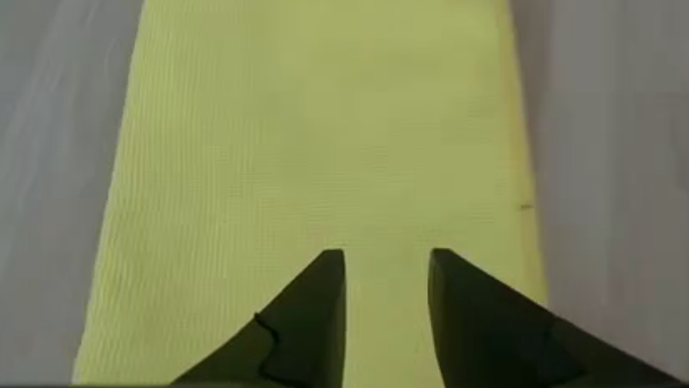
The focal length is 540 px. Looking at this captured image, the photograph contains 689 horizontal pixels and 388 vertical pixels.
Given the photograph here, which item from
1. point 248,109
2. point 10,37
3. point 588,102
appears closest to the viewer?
point 588,102

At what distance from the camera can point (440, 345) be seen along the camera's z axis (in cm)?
9.7

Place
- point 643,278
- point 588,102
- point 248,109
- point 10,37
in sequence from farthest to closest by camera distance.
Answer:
point 10,37, point 248,109, point 588,102, point 643,278

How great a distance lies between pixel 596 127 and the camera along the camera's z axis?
0.182m

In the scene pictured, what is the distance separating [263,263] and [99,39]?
0.128 m

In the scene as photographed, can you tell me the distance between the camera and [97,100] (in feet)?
0.718

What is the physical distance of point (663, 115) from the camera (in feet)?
0.588

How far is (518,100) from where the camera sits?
0.189m

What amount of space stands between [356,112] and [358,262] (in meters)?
0.056

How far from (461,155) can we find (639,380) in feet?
0.434

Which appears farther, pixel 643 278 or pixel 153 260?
pixel 153 260

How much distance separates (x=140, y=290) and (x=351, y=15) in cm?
13.1

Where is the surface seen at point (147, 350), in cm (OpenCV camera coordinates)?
(-6.7, 5.3, 18.2)

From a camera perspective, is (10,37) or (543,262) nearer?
(543,262)

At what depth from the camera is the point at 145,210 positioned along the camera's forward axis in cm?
19.9

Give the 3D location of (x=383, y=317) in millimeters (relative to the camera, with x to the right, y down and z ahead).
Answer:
(12, 39, 173)

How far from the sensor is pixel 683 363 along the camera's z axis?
0.156 metres

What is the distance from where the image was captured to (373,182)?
0.618ft

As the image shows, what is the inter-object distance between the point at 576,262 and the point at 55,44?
8.93 inches

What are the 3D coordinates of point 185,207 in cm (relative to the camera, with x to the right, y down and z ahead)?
(-5.8, 0.5, 19.7)

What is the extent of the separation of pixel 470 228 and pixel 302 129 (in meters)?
0.070

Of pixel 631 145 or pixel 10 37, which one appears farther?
pixel 10 37

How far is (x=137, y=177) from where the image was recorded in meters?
0.204
